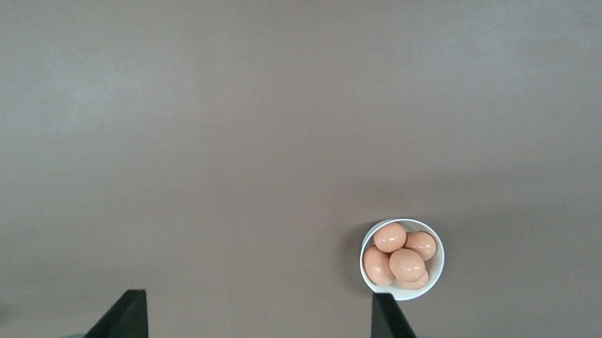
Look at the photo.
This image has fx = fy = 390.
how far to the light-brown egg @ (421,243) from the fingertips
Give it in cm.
~42 centimeters

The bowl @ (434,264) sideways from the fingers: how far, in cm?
right 22 centimeters

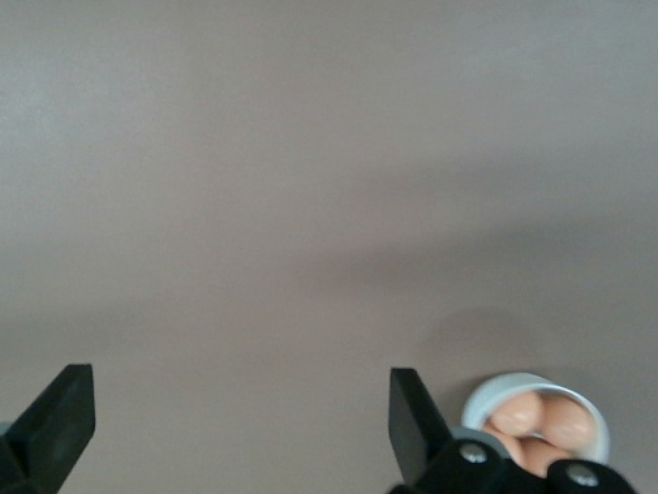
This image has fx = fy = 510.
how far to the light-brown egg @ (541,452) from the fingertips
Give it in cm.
~40 centimeters

